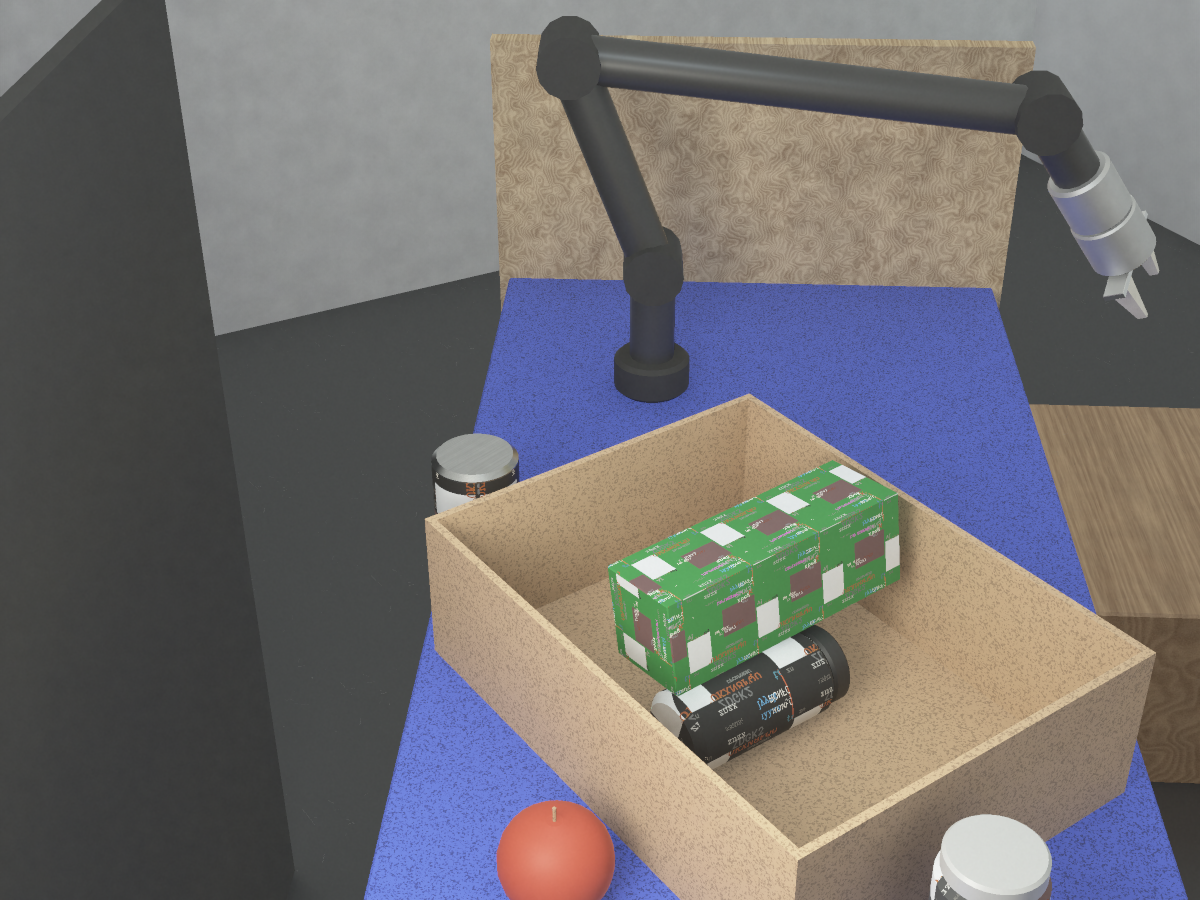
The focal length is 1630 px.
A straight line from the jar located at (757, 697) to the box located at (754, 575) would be 8.3 cm long.
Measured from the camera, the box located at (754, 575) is 108.3 cm away.
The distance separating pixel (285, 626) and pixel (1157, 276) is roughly 226.7 cm.
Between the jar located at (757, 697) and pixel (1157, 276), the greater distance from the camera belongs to pixel (1157, 276).
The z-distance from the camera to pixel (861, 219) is 169.2 cm.
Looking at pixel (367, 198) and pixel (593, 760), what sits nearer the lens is pixel (593, 760).
